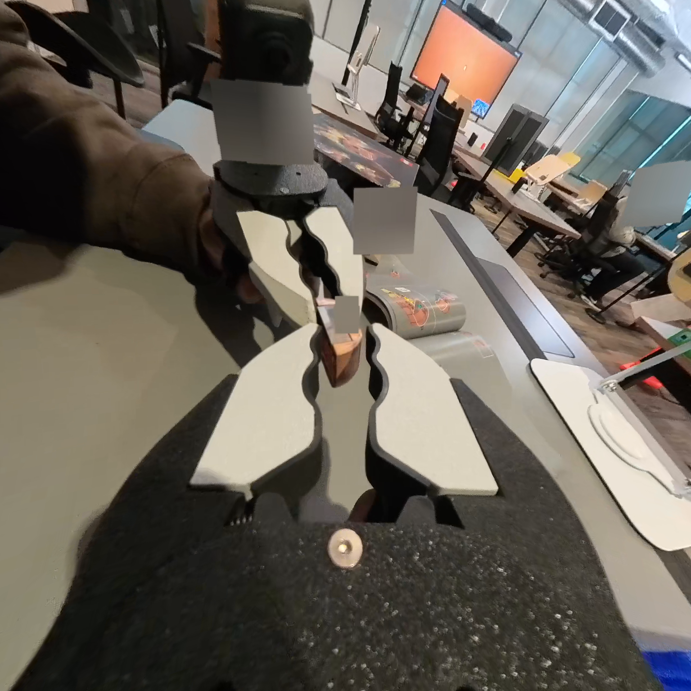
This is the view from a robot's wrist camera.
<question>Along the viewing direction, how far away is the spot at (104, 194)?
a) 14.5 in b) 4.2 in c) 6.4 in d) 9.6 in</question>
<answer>d</answer>
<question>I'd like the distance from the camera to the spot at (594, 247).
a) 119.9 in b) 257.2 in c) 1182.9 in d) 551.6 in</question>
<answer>a</answer>
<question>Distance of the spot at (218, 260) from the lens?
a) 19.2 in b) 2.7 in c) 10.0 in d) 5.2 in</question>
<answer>c</answer>
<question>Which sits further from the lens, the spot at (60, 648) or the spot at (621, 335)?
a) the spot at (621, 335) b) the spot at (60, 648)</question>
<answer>a</answer>
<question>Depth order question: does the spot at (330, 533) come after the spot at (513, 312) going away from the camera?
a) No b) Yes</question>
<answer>a</answer>
